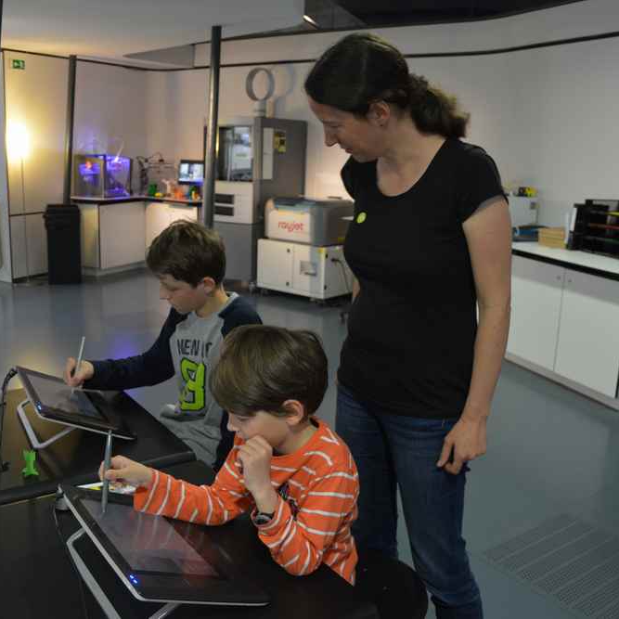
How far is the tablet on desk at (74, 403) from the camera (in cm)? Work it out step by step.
Endpoints: (13, 368), (135, 438)
Real span ≈ 35.8 cm
Span in the image = √((135 - 13)² + (438 - 368)²) = 141 px
Focal length ≈ 670 px
Depth = focal length × real span / span in the image = 670 × 35.8 / 141 = 170.1 cm
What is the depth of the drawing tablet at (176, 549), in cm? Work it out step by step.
Endpoints: (60, 490), (268, 603)
Real span ≈ 37.2 cm
Span in the image = √((268 - 60)² + (603 - 490)²) = 237 px
Depth = focal length × real span / span in the image = 670 × 37.2 / 237 = 105.2 cm
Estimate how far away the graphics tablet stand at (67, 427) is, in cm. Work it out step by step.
Endpoints: (24, 399), (133, 439)
Real span ≈ 28.3 cm
Span in the image = √((133 - 24)² + (439 - 399)²) = 116 px
Depth = focal length × real span / span in the image = 670 × 28.3 / 116 = 163.5 cm
